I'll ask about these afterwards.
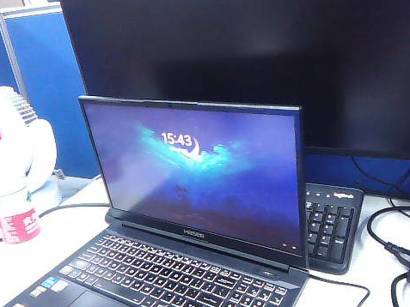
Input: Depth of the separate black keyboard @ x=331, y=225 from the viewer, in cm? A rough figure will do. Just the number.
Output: 58
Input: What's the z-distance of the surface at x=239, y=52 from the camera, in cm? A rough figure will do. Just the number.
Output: 58
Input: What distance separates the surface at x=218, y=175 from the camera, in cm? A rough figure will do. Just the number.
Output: 53
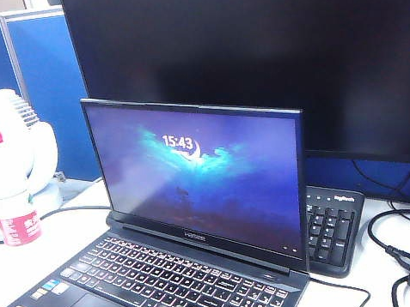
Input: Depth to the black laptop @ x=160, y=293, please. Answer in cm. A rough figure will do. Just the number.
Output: 53
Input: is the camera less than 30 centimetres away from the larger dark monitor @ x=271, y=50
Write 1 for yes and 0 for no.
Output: 0
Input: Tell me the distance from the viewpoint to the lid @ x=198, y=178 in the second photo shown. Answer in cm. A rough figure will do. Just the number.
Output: 55
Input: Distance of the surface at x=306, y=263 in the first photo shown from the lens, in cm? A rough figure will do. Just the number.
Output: 52
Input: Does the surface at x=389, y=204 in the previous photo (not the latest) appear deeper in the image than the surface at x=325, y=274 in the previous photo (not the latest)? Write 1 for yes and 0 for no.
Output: 1
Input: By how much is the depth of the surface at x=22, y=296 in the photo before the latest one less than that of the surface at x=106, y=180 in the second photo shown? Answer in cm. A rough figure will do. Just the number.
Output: 11
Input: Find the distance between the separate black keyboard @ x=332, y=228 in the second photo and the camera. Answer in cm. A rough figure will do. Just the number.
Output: 58
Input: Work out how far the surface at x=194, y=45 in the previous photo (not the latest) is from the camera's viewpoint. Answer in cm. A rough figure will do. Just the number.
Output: 61
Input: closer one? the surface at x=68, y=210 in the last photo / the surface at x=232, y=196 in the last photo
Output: surface at x=232, y=196 in the last photo
